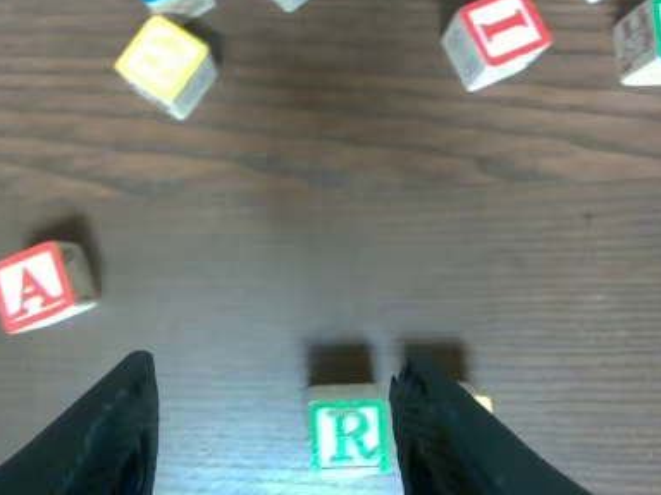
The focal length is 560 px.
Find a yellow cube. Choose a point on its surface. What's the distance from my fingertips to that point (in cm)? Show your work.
Where the fingertips would meet: at (265, 384), depth ≈ 9.5 cm
Yellow cube: at (166, 64), depth ≈ 24.0 cm
Forward = object depth - fingertip depth = 24.0 - 9.5 = 14.5 cm
Right of the fingertips ≈ -4.4 cm
Down from the fingertips ≈ -8.6 cm
Total distance = sqrt(forward^2 + right^2 + down^2) = sqrt(14.5^2 + (-4.4)^2 + (-8.6)^2) = 17.4 cm
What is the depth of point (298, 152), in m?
0.262
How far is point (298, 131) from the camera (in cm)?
26.3
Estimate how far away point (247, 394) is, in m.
0.246
